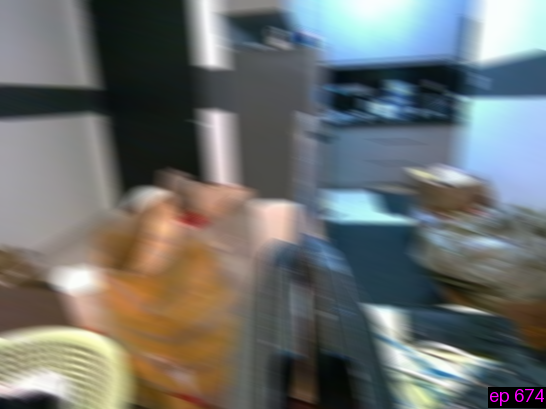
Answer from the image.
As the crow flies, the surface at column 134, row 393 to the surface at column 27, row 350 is 19 cm.
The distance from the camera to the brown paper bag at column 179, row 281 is 36 cm.
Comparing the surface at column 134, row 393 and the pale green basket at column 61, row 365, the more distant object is the pale green basket at column 61, row 365.
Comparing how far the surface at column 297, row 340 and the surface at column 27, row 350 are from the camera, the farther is the surface at column 27, row 350.
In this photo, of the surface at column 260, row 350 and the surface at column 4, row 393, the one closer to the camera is the surface at column 260, row 350.
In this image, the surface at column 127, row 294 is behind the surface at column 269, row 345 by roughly 29 cm.
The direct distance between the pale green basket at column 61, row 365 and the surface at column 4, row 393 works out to 7 cm.
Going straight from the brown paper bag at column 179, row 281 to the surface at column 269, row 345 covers 32 cm.
